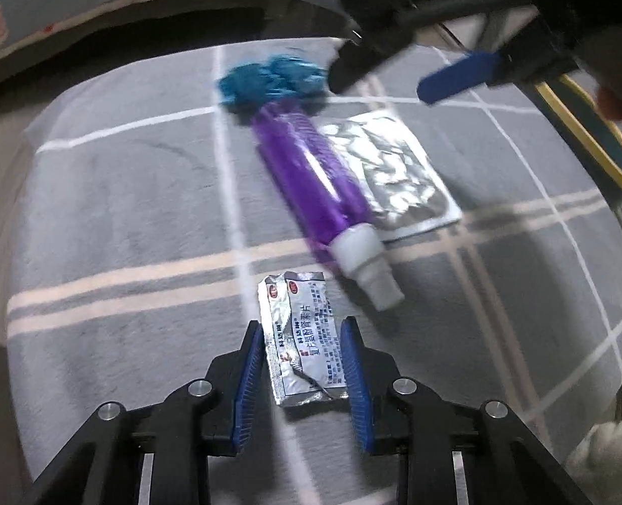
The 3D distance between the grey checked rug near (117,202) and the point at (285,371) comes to 131 millimeters.
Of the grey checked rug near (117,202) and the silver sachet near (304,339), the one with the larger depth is the grey checked rug.
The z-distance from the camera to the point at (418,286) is 154 millimeters.
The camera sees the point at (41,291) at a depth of 119 millimeters.
